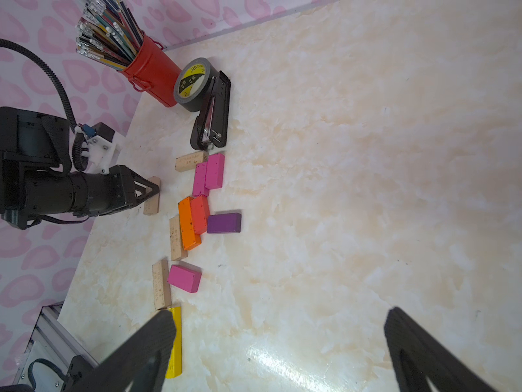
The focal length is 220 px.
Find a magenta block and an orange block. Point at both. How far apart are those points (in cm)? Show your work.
Magenta block: at (183, 278), depth: about 36.5 cm
Orange block: at (192, 241), depth: about 37.8 cm
Gap across the image: about 5.5 cm
Depth gap = 37.8 - 36.5 = 1.3 cm
Total distance = sqrt(gap across the image^2 + depth gap^2) = sqrt(5.5^2 + 1.3^2) = 5.7 cm
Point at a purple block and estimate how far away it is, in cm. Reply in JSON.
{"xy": [222, 222], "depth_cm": 36.1}
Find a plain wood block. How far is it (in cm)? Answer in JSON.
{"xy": [188, 161], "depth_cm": 43.8}
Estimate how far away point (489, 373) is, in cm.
19.9
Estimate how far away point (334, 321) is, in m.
0.27
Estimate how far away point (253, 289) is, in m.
0.32
